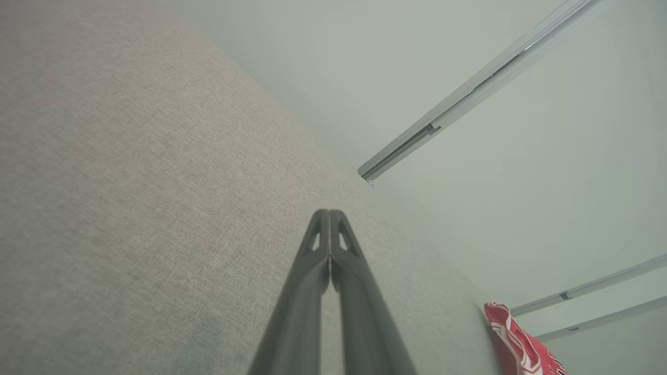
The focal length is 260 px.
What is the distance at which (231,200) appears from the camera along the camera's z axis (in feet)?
0.709

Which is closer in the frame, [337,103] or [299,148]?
[299,148]

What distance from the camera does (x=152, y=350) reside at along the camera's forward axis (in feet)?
0.428

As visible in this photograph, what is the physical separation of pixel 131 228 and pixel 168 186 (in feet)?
0.133

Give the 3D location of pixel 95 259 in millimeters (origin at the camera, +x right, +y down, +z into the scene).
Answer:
(-127, 43, 133)

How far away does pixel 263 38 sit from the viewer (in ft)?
1.972

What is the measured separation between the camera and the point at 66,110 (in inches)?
6.44

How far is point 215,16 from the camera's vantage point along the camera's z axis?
22.94 inches

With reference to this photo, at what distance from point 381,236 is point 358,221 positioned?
0.048 metres

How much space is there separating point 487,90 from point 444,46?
0.152m

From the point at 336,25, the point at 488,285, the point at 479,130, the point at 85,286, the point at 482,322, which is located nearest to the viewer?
the point at 85,286

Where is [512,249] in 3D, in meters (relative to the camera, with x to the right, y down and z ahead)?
(0.638, 0.245, 0.891)

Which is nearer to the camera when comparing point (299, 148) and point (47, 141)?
point (47, 141)

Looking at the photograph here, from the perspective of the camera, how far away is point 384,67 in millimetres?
610

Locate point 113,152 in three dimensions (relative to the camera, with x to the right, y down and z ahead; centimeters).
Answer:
(-14.8, -1.8, 17.1)

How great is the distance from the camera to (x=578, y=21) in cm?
43.5

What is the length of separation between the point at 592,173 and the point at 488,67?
457 mm

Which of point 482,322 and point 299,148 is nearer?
point 299,148

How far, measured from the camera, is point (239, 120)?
293 mm

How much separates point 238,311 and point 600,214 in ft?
3.519

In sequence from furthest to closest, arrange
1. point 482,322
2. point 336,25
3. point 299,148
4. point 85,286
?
point 336,25 → point 482,322 → point 299,148 → point 85,286

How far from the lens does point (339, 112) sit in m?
0.692

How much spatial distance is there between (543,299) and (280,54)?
4.376 feet
